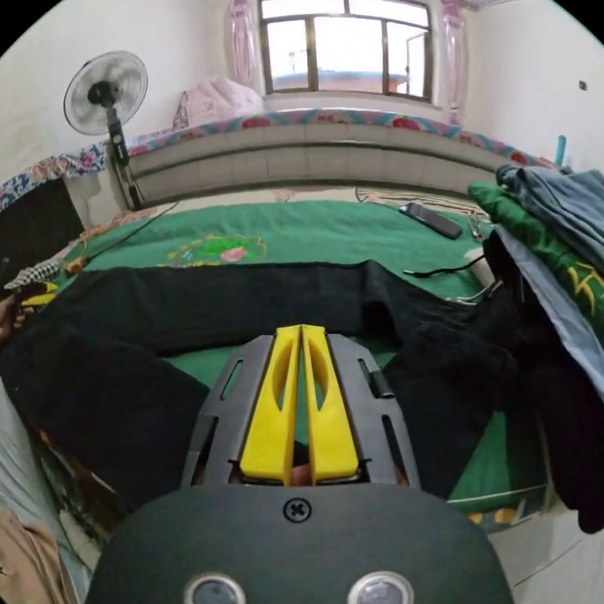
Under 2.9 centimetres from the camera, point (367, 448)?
no
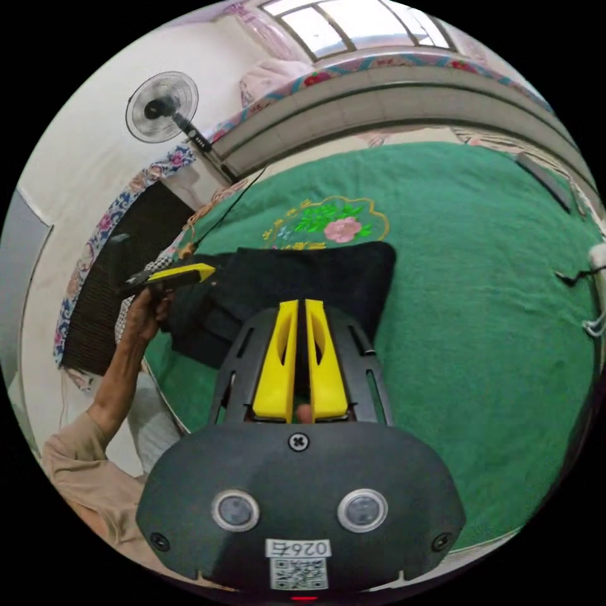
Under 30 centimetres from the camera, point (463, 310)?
yes
